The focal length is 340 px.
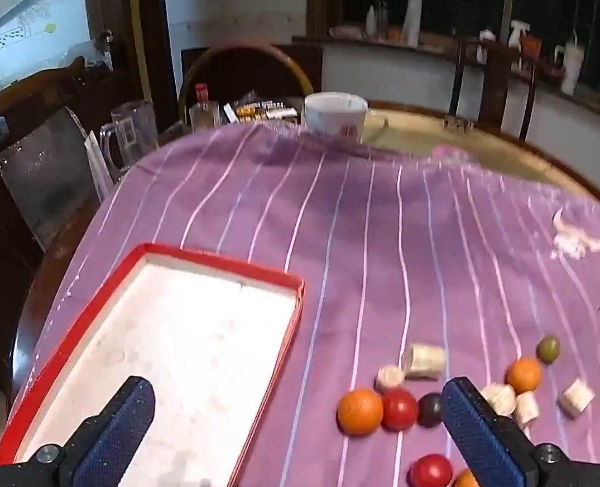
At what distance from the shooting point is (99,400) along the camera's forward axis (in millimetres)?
246

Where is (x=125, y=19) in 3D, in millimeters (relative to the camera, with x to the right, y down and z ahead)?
(-770, -1037, 1159)

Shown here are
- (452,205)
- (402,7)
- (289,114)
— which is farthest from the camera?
(402,7)

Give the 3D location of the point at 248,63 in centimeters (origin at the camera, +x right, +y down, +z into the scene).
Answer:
(-26.4, -95.4, 161.4)

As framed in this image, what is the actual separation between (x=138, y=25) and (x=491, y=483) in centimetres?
185.0

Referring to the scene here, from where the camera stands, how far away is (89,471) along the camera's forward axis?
0.055m

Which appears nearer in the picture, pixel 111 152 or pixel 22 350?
pixel 22 350

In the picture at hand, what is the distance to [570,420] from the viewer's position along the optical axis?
0.717 feet

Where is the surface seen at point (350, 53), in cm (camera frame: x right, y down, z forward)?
(23.9, -92.1, 146.3)

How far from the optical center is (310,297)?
340 mm

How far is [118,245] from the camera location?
15.40 inches

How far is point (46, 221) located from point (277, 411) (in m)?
0.677

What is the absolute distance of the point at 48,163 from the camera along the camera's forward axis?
0.573m

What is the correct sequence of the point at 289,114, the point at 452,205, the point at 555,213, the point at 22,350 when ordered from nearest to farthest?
the point at 22,350 → the point at 452,205 → the point at 555,213 → the point at 289,114

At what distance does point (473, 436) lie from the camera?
0.252ft

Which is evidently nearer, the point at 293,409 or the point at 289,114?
the point at 293,409

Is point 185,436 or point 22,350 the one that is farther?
point 22,350

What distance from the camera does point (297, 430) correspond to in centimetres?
23.8

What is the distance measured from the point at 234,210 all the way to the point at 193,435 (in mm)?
272

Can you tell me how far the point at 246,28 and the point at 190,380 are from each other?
5.856 ft

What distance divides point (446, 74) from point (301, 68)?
700mm

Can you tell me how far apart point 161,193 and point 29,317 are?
0.254 meters

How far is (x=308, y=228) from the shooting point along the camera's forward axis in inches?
16.45
